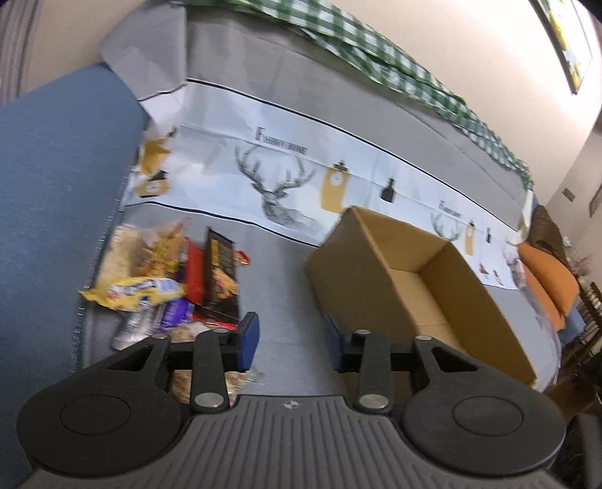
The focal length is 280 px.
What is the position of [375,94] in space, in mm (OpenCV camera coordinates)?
(196, -375, 573)

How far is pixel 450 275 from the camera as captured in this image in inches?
19.76

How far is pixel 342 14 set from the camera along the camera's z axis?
46.2cm

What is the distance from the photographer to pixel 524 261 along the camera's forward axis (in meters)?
1.08

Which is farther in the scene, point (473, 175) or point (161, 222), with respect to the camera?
point (473, 175)

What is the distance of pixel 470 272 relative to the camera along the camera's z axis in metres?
0.46

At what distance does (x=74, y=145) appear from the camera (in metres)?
0.18

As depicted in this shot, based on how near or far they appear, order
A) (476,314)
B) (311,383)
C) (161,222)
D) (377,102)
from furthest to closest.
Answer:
(377,102) > (476,314) > (161,222) > (311,383)

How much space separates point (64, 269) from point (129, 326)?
0.11 meters

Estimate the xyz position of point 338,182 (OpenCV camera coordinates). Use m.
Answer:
(0.107, -0.164, 0.644)

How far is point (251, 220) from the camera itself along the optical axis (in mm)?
462

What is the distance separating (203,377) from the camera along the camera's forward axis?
7.0cm

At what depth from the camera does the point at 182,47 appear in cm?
36.3

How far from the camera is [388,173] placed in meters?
0.69

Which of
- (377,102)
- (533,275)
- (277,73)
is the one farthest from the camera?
(533,275)

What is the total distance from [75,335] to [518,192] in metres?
1.55

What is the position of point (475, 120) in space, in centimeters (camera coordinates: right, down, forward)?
(59.3, -43.0, 70.1)

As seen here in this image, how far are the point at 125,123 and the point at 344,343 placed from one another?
366 millimetres

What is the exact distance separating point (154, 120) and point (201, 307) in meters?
0.29

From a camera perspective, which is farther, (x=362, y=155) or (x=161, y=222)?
(x=362, y=155)

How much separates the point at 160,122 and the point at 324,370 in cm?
42.6

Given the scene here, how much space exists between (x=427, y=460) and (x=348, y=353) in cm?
6.0
